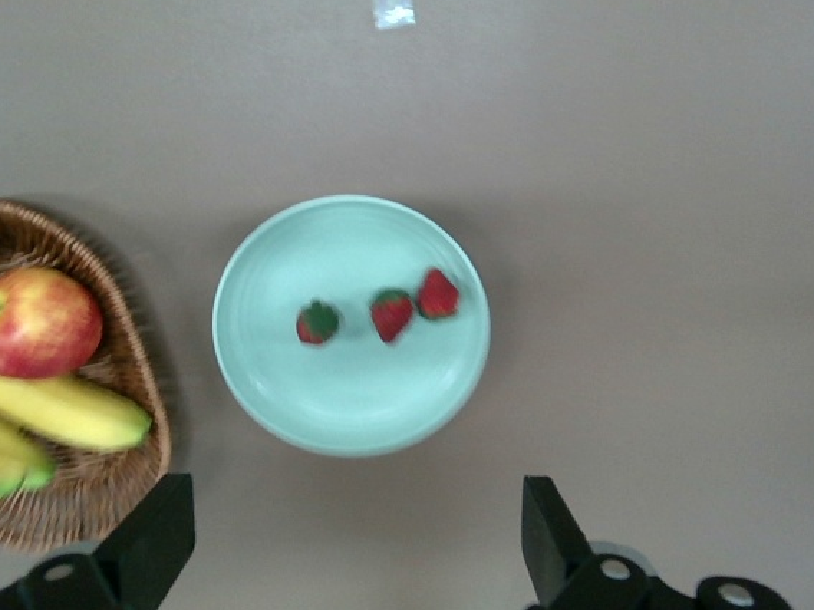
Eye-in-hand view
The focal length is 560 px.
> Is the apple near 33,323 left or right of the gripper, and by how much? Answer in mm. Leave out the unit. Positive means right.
-211
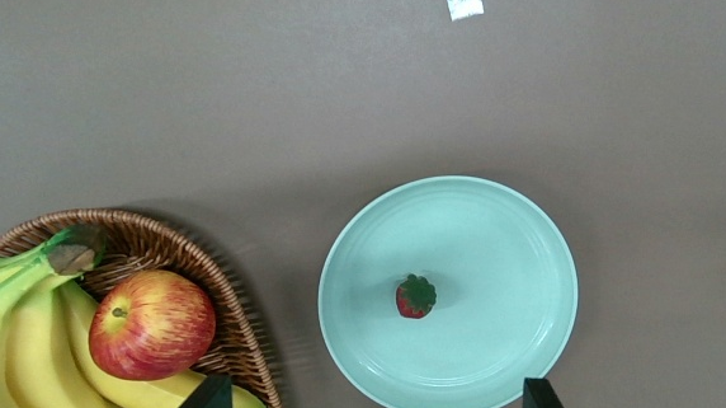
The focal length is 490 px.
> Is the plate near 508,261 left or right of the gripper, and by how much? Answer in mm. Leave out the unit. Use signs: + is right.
87
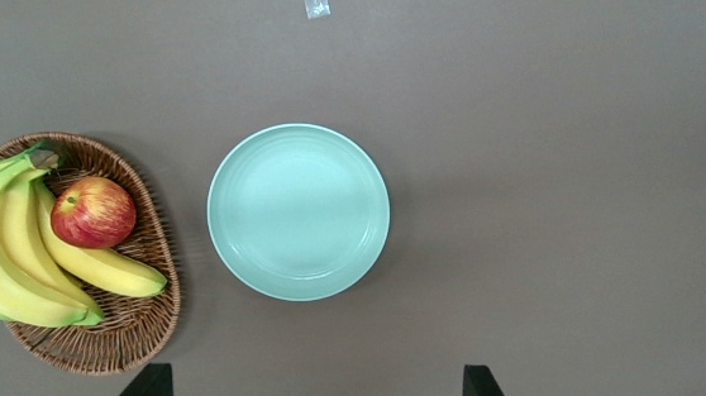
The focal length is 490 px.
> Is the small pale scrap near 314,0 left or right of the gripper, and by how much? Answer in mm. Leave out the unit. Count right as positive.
-28
